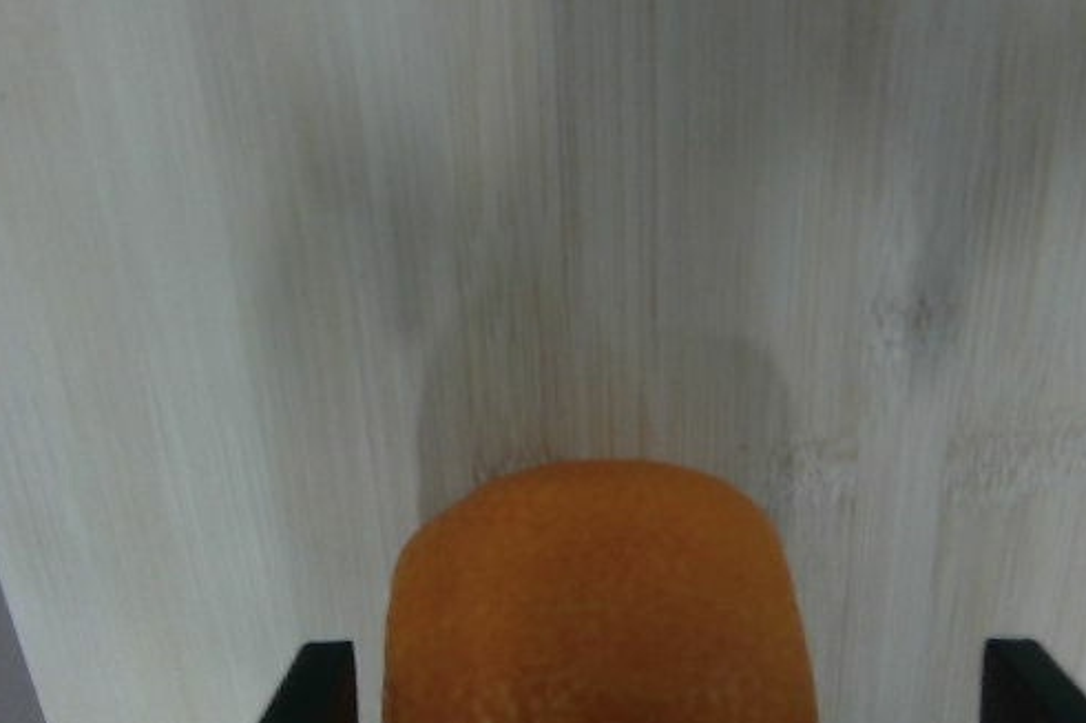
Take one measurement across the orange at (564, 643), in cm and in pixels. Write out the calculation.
Physical span ≈ 6.2 cm
Edge pixels: (388, 643), (803, 643)
Span in pixels = 803 - 388 = 415 px
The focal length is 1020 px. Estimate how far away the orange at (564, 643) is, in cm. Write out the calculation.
Distance from the camera = focal length * physical span / span in pixels = 1020 * 6.2 / 415 = 15.2 cm
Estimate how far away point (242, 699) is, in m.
0.206
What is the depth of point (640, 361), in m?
0.186
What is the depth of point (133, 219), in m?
0.164
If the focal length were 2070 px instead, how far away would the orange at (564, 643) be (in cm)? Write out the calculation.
Distance from the camera = focal length * physical span / span in pixels = 2070 * 6.2 / 415 = 30.9 cm
